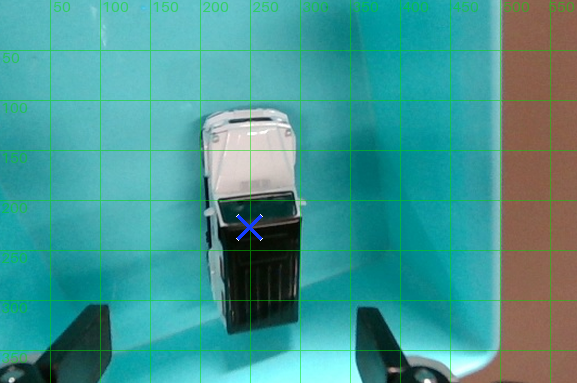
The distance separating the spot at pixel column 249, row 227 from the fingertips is 58 millimetres.
